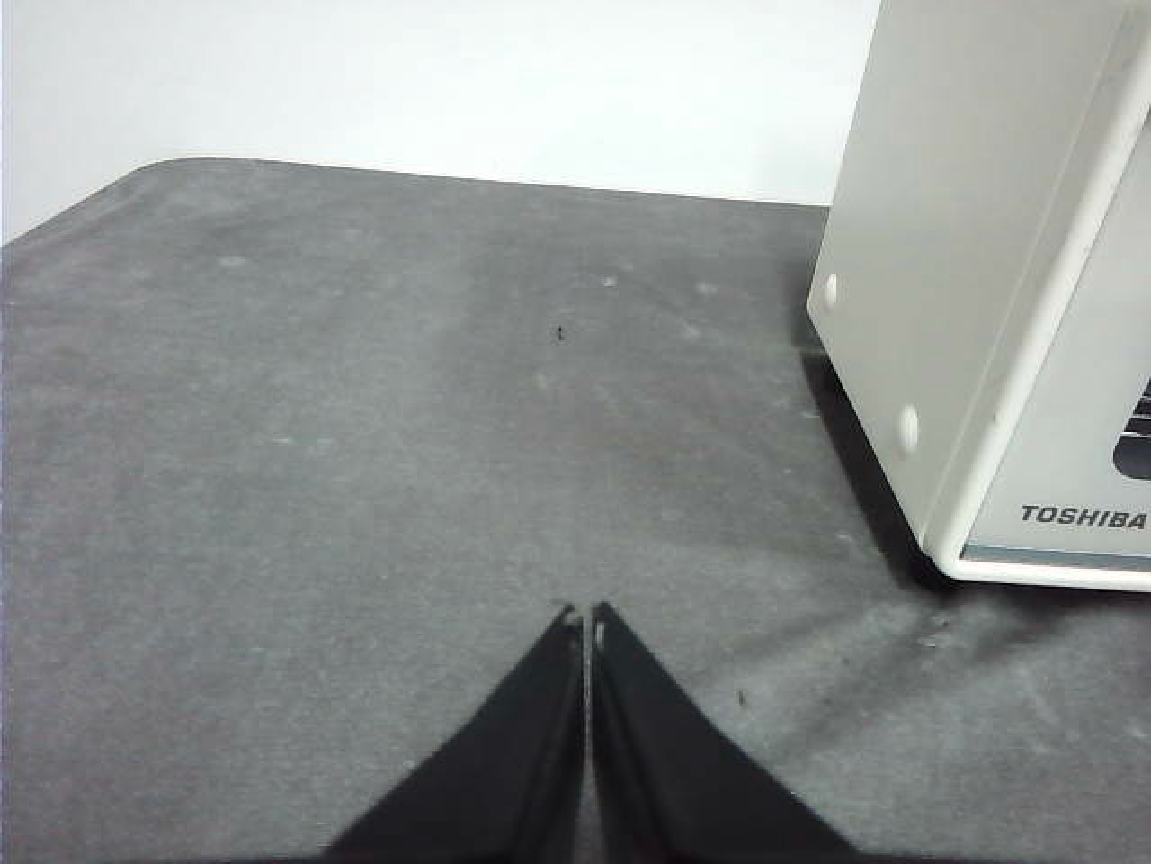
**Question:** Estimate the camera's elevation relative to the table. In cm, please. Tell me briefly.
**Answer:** It's 20.6 cm up.

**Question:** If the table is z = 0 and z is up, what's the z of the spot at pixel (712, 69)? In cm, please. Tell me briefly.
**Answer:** It's 9.7 cm up.

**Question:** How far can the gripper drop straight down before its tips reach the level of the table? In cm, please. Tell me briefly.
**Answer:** The drop is 11.4 cm.

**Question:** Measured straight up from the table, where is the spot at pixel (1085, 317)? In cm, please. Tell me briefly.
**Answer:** Its height is 12.0 cm.

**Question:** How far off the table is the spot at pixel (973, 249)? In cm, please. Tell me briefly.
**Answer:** It's 12.2 cm up.

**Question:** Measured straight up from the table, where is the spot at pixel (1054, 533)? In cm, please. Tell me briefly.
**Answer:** It's 4.5 cm up.

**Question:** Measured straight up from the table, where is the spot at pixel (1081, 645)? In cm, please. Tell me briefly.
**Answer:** It's 0.0 cm up.

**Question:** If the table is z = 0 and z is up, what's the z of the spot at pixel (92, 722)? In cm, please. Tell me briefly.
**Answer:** Its height is 0.0 cm.

